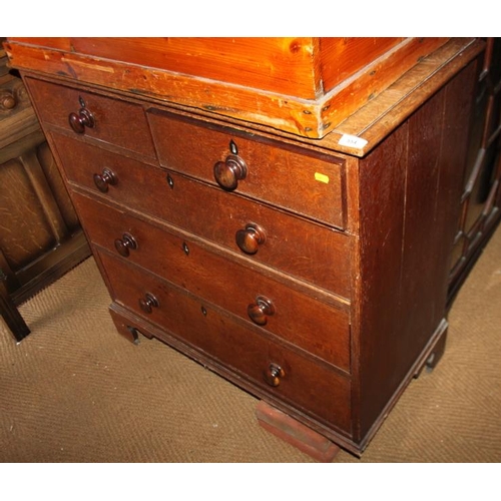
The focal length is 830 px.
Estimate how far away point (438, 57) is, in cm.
157.6
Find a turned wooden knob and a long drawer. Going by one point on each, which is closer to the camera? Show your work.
Turned wooden knob: pixel (230, 172), depth ≈ 155.6 cm
Long drawer: pixel (216, 214), depth ≈ 171.5 cm
Compare the depths: 155.6 < 171.5
Answer: turned wooden knob
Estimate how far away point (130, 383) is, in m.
2.313
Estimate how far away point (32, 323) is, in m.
2.550
